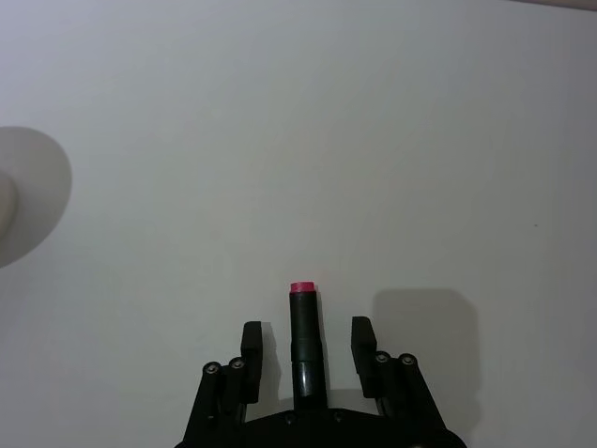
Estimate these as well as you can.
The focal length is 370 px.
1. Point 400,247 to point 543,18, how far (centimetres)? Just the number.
19.6
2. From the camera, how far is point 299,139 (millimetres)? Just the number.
229
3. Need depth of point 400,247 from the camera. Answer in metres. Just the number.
0.207
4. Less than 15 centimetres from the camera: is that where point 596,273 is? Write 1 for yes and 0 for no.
0
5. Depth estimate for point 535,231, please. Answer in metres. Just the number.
0.208
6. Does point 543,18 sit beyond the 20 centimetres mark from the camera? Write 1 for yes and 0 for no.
1
